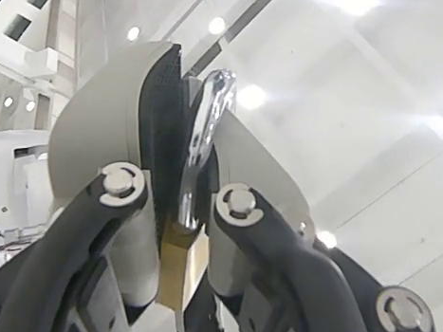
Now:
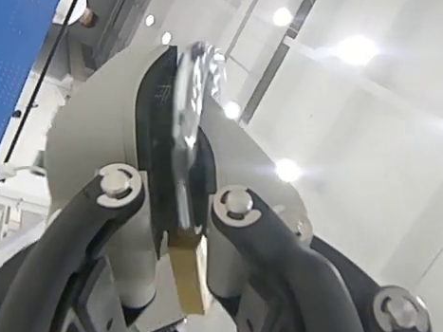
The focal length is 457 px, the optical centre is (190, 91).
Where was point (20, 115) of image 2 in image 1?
out of view
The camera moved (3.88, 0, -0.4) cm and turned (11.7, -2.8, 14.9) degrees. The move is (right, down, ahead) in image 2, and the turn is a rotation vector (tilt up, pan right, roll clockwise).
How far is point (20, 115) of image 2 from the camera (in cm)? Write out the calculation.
Match in image 1: out of view, so can't triangulate
Estimated depth ≈ 346.2 cm
